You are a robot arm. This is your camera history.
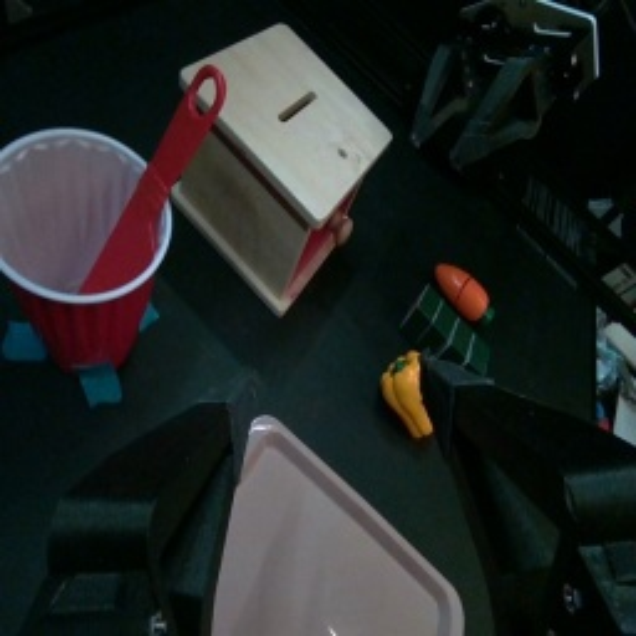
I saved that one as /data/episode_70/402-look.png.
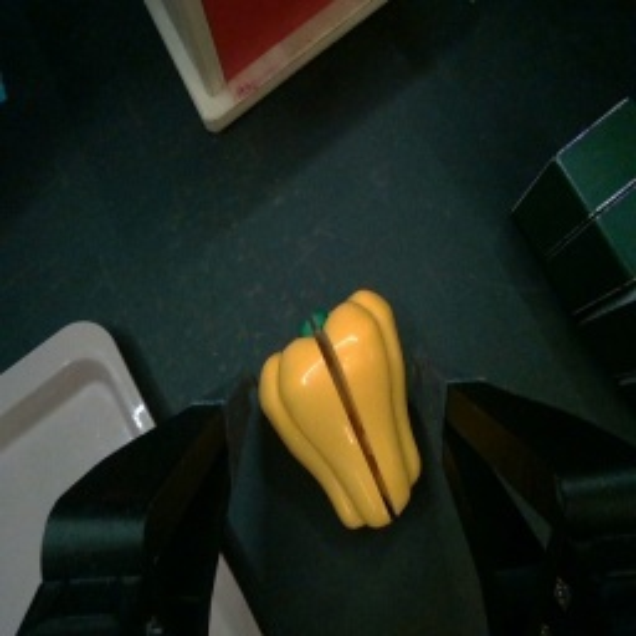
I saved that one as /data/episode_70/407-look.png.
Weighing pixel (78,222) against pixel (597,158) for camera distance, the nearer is pixel (597,158).
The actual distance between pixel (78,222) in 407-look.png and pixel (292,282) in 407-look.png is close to 103 millimetres.
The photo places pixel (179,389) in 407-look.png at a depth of 163 millimetres.
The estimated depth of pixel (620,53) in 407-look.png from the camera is 175 millimetres.
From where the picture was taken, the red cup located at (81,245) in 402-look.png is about 293 millimetres away.
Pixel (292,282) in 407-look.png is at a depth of 167 millimetres.
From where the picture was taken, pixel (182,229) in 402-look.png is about 371 millimetres away.
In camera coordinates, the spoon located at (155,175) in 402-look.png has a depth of 258 millimetres.
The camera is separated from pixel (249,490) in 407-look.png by 154 millimetres.
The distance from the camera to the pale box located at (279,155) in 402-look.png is 315 millimetres.
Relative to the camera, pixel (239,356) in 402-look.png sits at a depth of 338 millimetres.
